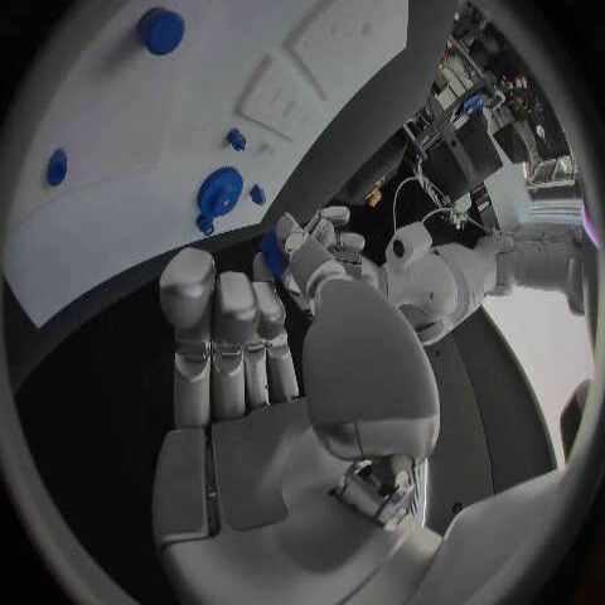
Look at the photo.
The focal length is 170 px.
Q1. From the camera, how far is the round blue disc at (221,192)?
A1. 6.5 in.

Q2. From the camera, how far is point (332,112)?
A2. 7.4 in.

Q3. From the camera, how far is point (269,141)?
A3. 6.8 in.

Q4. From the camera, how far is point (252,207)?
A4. 10.9 in.

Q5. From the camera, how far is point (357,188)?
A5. 47.3 in.

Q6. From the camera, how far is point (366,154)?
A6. 17.8 in.

